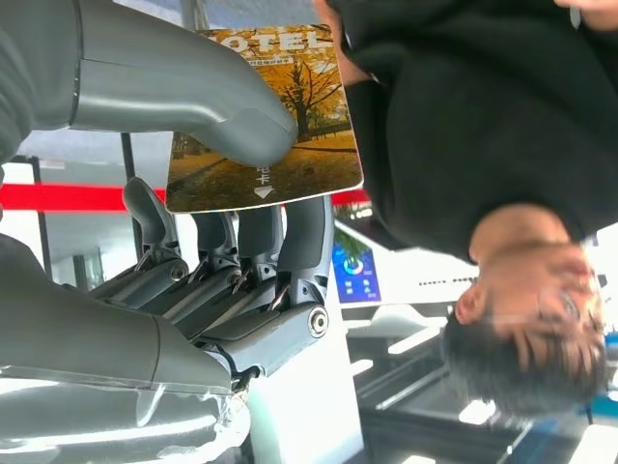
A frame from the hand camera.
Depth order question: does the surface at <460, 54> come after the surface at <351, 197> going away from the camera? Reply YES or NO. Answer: NO.
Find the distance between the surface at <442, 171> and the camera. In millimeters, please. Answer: 631 mm from the camera.
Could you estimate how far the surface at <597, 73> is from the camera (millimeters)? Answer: The depth is 557 mm.
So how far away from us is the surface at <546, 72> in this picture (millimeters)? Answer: 569 mm.
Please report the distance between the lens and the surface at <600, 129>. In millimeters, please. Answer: Depth: 567 mm.
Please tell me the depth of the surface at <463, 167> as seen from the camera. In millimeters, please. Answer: About 614 mm from the camera.
